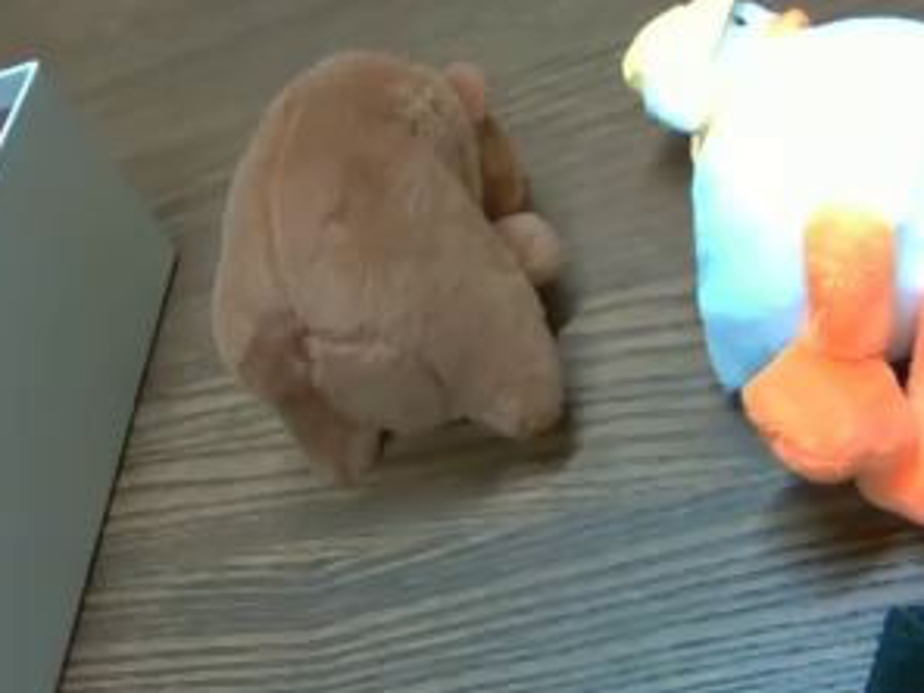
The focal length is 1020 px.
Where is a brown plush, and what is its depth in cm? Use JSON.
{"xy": [388, 254], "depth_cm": 23.3}
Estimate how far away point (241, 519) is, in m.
0.290
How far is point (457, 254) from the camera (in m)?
0.238
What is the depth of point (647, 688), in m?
0.219
